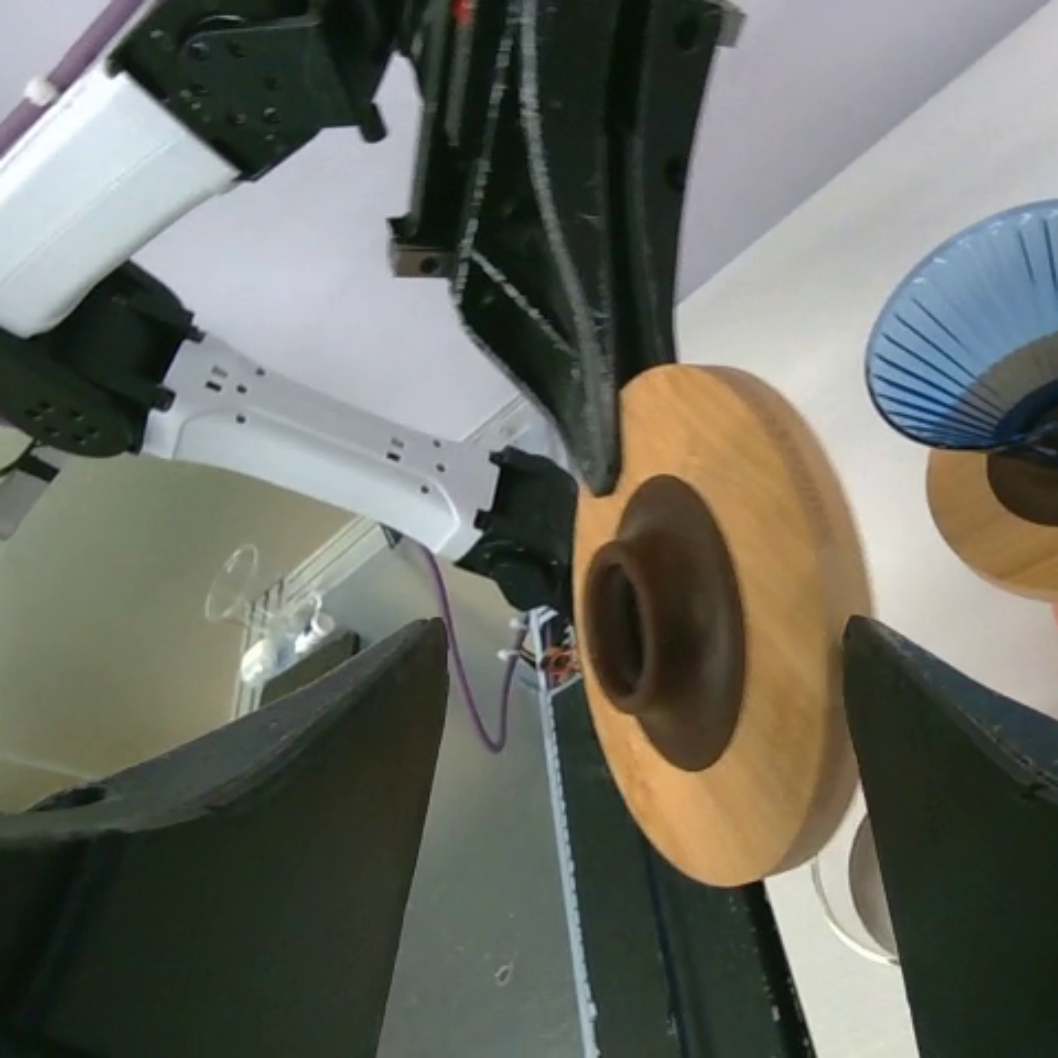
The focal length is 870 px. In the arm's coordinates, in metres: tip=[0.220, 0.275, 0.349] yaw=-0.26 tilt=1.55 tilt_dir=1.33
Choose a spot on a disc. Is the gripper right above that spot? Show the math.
Disc: pixel (763, 662)
Spot straight below the gripper: (722, 686)
Gap right in the image ≈ 0.010 m
Gap up in the image ≈ 0.001 m
Image right, in the arm's axes = (cos(yaw), sin(yaw)) = (cos(-0.26), sin(-0.26)) = (0.966, -0.257)
Image up, in the arm's axes = (-sin(yaw), cos(yaw)) = (0.257, 0.966)
Move = gap right × image right + gap up × image up = 0.010 × (0.966, -0.257) + 0.001 × (0.257, 0.966) = (0.010, -0.002) m
Target = tip + move = (0.220, 0.275) + (0.010, -0.002) = (0.230, 0.273) m
Length of the move = √(0.010² + (-0.002)²) = 0.010 m
Lined up (within 0.02 m)? 0.010 < 0.02, so yes
